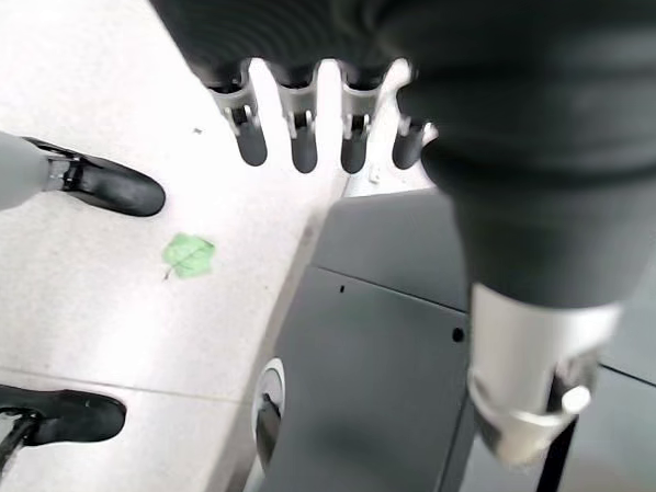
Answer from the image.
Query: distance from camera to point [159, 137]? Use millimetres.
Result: 546 mm.
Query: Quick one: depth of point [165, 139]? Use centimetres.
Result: 54.8 cm.
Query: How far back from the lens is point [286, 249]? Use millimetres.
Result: 614 mm.
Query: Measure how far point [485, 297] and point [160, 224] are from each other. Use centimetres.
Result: 55.4 cm.
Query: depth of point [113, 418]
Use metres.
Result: 0.497 m.
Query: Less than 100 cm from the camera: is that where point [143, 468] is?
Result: Yes.
